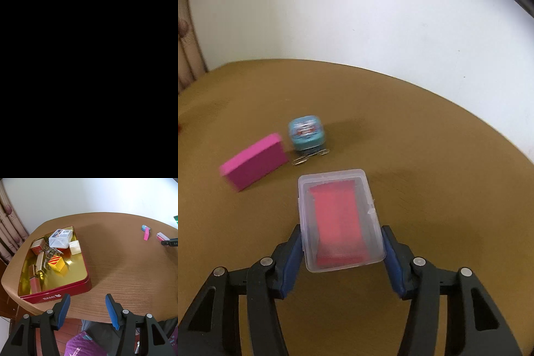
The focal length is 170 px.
Query: How far does the camera sit from the pink block seen at (255, 161) (centimeters)? Answer in a sentence.
Result: The depth is 12.2 cm.
Query: From this vantage point, how far off is the metal clip seen at (300, 161) (centimeters)? Tell me briefly.
Result: 14.7 cm.
Query: Checking: how far is the small blue tin seen at (306, 135) from my camera right now (centimeters)? Tell me briefly.
Result: Depth: 14.4 cm.
